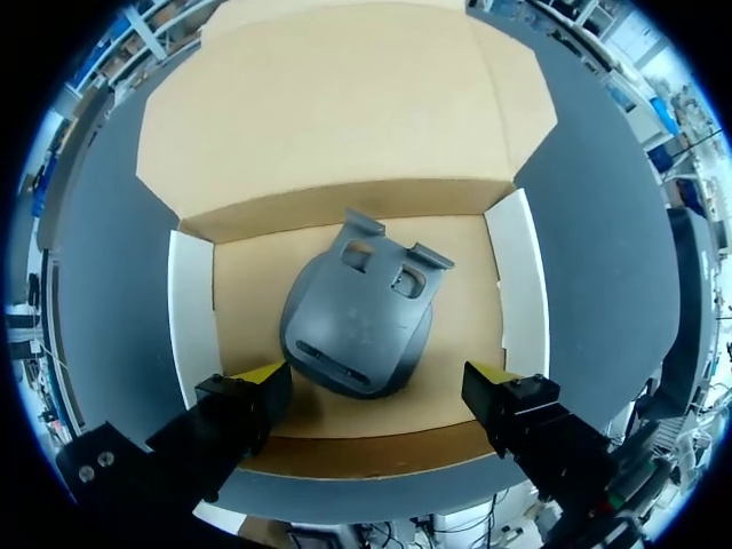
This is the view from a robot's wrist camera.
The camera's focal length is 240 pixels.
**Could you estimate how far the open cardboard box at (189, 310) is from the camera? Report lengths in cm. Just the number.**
11.3

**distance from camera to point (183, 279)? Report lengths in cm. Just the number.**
10.9

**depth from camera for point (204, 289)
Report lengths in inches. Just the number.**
5.1

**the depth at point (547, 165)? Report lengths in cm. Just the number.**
15.6

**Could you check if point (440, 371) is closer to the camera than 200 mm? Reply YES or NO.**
YES

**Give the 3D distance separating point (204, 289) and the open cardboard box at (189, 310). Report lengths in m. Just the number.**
0.020

